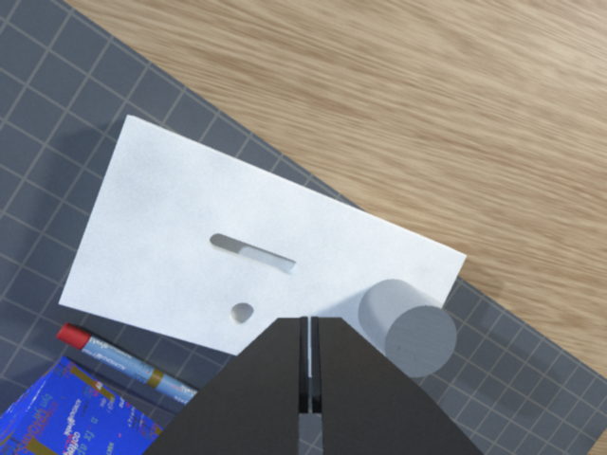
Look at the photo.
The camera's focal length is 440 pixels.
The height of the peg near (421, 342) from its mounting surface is 0.037 meters.
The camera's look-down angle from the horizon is 73 deg.
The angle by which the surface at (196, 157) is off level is 0 deg.
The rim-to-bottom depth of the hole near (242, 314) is 0.006 meters.
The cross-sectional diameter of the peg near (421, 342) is 0.035 meters.
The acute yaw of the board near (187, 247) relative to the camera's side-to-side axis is 23 deg.
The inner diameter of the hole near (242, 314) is 0.012 meters.
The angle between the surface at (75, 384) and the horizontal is 90 deg.
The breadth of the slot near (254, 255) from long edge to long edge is 0.008 meters.
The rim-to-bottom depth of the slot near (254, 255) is 0.008 meters.
